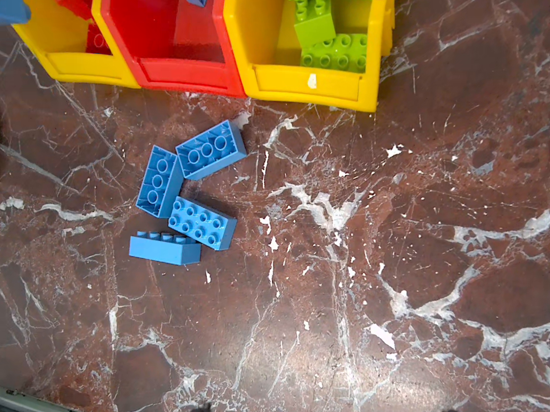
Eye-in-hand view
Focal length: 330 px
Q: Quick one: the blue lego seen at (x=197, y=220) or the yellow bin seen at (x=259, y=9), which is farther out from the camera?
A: the blue lego
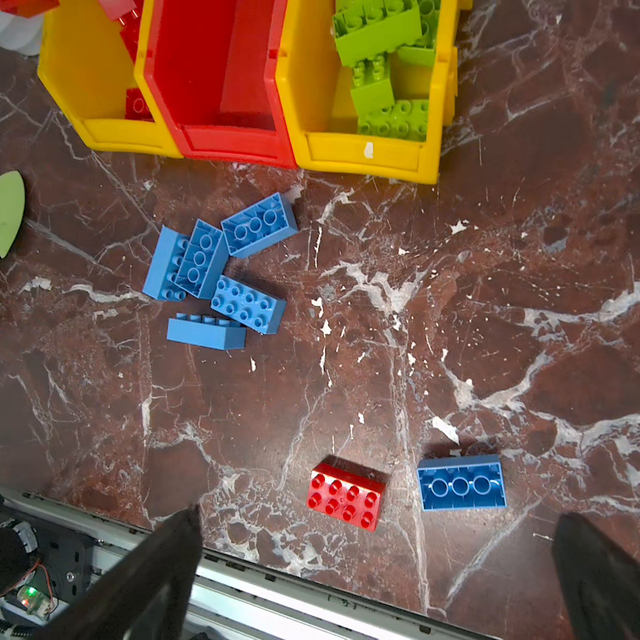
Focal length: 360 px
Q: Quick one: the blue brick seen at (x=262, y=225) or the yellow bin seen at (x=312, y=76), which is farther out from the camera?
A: the blue brick
